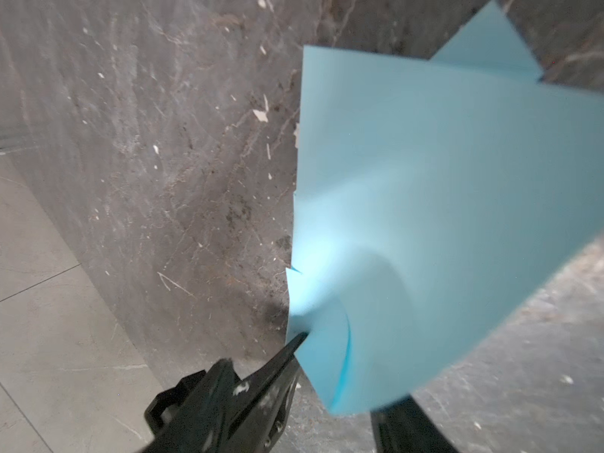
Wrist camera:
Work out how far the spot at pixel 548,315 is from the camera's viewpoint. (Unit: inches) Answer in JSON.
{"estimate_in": 3.8}
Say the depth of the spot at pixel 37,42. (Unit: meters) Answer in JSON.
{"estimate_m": 0.232}
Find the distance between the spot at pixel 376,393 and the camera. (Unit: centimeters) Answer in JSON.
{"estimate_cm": 8.3}
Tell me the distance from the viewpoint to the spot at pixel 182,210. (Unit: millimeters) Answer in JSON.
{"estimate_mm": 209}
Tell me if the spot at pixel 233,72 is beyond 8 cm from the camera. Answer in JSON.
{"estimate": true}
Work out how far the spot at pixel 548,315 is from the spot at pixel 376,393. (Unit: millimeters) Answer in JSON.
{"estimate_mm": 73}
